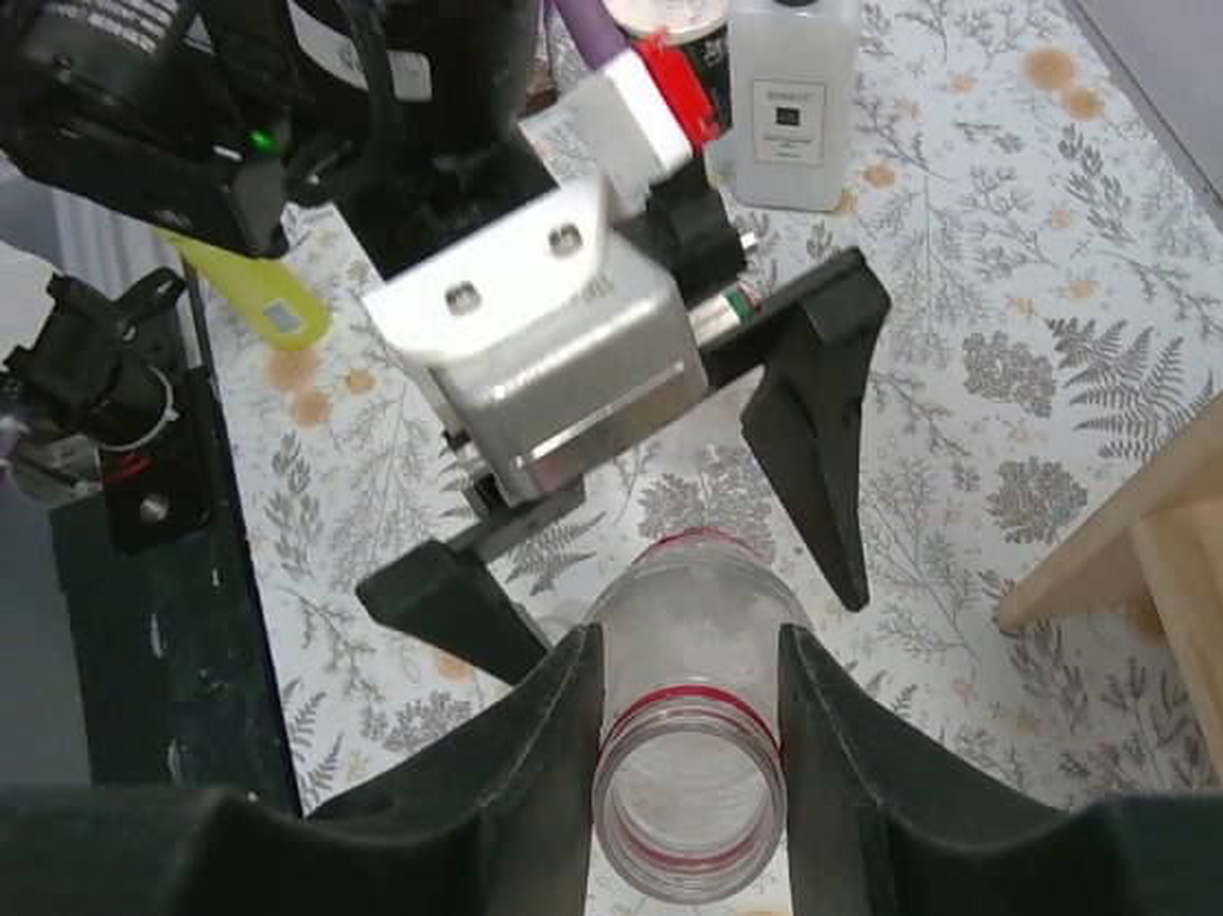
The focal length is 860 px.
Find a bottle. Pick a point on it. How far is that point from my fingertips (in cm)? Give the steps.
Where the fingertips would meet: pixel (694, 646), depth ≈ 14.9 cm
Bottle: pixel (792, 44), depth ≈ 49.0 cm
Ahead = object depth - fingertip depth = 49.0 - 14.9 = 34.1 cm
Right of the fingertips ≈ 5.3 cm
Down from the fingertips ≈ -30.0 cm
Straight-line distance = sqrt(ahead^2 + right^2 + down^2) = sqrt(34.1^2 + 5.3^2 + (-30.0)^2) = 45.7 cm
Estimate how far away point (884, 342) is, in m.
0.59
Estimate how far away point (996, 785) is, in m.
0.08
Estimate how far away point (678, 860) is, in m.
0.14
